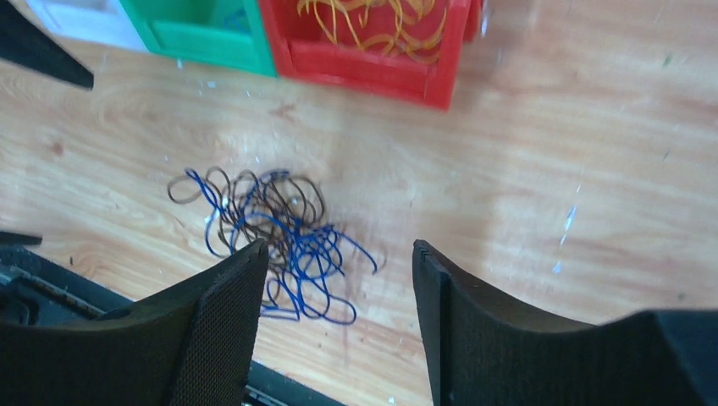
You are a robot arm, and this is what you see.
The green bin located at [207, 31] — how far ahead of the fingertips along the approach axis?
173 mm

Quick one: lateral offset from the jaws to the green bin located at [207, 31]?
98 mm left

